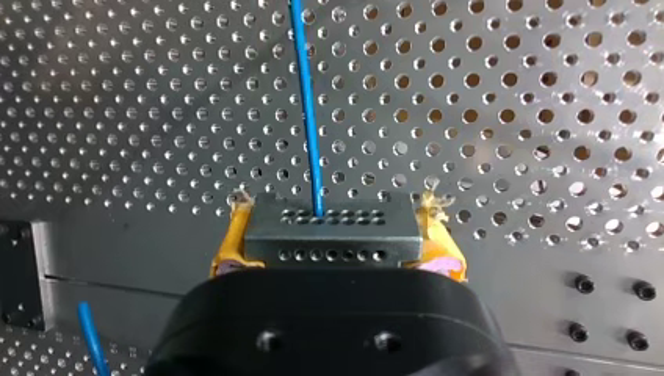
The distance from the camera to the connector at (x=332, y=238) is 108 mm.
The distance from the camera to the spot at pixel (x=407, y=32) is 273 mm.
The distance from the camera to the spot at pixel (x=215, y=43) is 314 mm.
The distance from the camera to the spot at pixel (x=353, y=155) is 299 mm.
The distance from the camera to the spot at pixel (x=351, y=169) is 301 mm.
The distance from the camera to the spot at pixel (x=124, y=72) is 342 mm.
